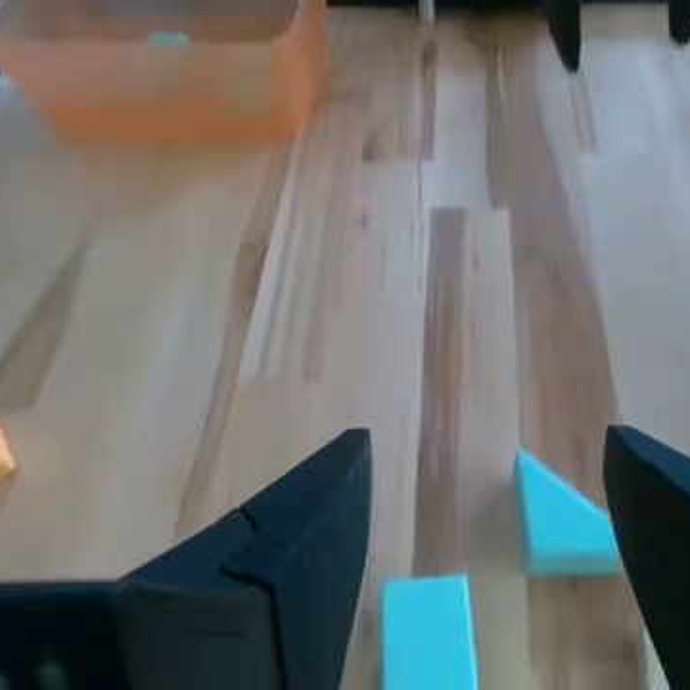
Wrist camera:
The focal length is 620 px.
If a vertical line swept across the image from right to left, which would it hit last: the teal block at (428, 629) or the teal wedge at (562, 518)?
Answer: The teal block.
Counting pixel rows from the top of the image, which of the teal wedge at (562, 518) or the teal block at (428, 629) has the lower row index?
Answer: The teal wedge.
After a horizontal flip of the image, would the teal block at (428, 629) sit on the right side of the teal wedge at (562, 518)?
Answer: Yes.
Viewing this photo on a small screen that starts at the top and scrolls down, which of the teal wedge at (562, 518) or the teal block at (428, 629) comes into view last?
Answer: The teal block.
